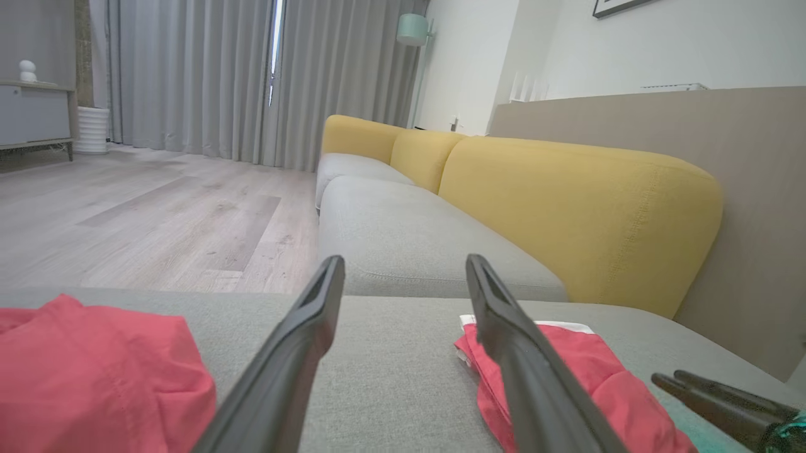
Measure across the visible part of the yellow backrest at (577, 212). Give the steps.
Actual size ≈ 40.0 cm
Edges: (565, 286), (589, 146)
Size in the image = √((589 − 565)² + (286 − 146)²) = 142 px
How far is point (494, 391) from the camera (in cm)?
23.7
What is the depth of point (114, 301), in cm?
30.5
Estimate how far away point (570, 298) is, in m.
0.779
